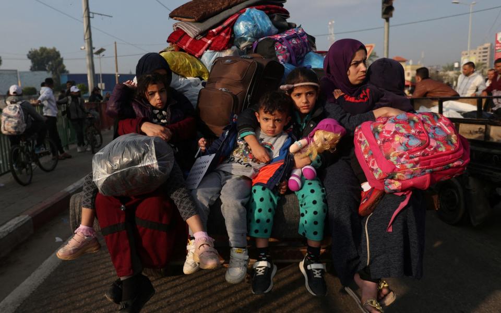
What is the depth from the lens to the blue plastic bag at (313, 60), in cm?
475.0
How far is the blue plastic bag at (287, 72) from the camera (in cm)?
423.0
